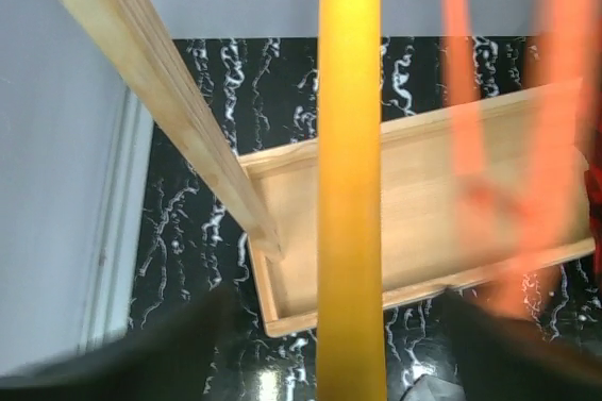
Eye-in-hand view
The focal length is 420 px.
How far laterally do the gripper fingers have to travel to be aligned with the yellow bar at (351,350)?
Right by 0.005 m

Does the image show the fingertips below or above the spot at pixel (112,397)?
Above

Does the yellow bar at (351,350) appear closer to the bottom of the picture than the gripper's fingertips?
Yes

